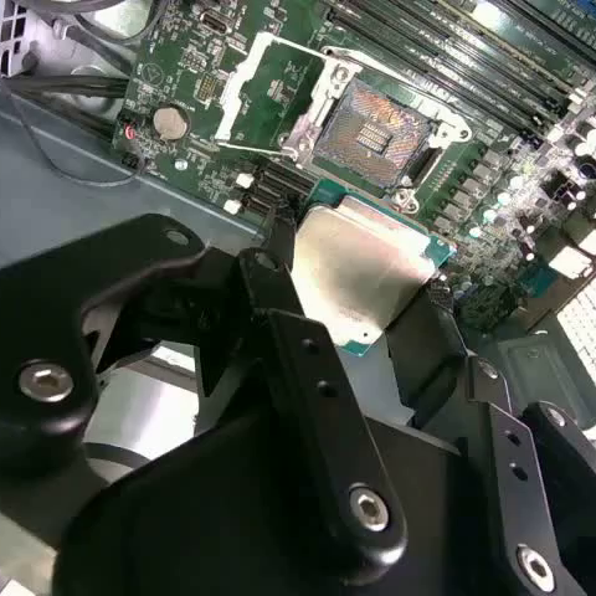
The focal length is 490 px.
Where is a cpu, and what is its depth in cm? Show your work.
Pixel: (363, 281)
Edges: (307, 215), (404, 305)
Apparent size = √((404 - 307)² + (305 - 215)²) = 132 px
Actual size ≈ 4.1 cm
Depth = focal length · actual size / apparent size = 490 · 4.1 / 132 = 15.2 cm
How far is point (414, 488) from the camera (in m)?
0.080
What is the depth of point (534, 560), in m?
0.069
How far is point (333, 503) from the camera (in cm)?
6.2
